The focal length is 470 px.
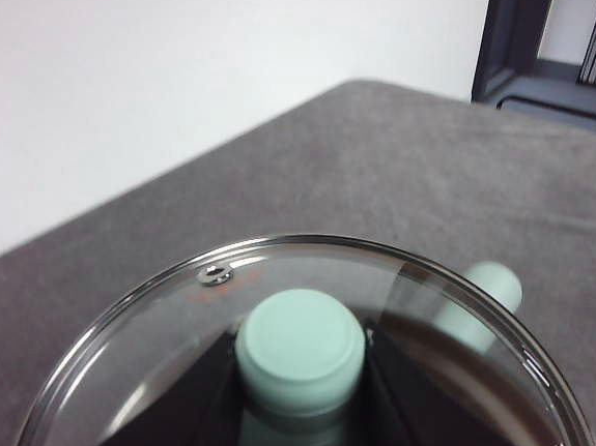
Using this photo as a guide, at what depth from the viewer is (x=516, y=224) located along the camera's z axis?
0.486 meters

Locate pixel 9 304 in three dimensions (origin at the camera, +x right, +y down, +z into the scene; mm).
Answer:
(-247, 70, 407)

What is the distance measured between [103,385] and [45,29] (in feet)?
1.262

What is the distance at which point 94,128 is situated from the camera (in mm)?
494

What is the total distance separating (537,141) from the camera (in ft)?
2.069

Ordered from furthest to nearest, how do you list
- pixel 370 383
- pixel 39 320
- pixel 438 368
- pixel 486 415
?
pixel 39 320 > pixel 438 368 > pixel 486 415 > pixel 370 383

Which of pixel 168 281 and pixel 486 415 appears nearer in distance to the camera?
pixel 486 415

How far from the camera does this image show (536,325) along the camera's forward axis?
37.9 cm

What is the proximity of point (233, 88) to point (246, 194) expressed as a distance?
172mm

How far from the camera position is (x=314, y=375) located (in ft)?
0.329

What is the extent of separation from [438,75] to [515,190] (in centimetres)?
68.9

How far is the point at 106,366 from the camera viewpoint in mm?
157

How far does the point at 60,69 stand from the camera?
445 millimetres

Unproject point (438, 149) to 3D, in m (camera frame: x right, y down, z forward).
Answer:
(0.184, -0.096, 0.616)

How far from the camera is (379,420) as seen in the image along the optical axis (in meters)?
0.096

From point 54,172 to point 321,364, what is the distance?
0.459 meters

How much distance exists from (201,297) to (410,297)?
0.079 m

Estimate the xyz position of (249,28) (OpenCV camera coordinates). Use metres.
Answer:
(-0.063, -0.251, 0.609)

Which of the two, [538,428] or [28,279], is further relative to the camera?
[28,279]

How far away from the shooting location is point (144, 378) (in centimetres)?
15.8

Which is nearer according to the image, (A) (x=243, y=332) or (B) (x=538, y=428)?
(A) (x=243, y=332)

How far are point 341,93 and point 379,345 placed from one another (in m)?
0.718

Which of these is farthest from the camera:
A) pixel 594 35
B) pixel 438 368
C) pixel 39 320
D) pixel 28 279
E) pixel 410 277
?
pixel 594 35
